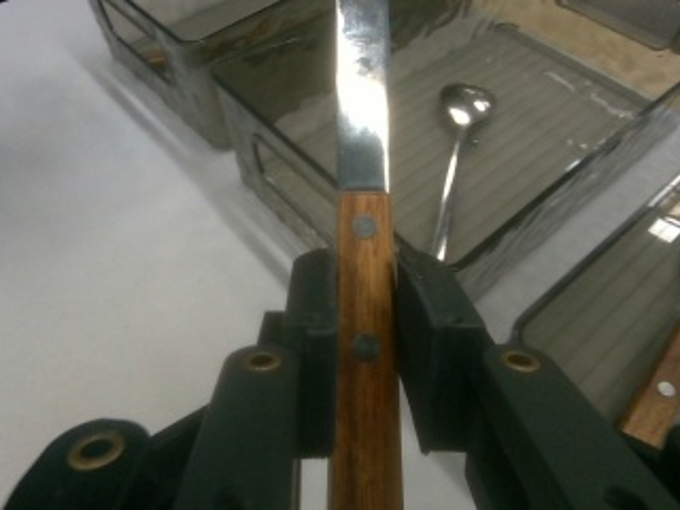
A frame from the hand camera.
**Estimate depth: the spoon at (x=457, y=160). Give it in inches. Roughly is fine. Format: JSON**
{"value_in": 11}

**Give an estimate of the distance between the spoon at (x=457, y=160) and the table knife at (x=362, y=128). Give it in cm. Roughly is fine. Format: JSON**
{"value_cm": 20}

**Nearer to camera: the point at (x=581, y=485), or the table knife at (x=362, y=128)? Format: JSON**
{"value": "point at (x=581, y=485)"}

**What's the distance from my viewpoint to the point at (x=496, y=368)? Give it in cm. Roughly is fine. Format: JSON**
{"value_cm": 7}

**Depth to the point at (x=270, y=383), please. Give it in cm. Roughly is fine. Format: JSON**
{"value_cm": 6}

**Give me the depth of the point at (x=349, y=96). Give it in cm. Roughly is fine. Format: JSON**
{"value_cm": 10}

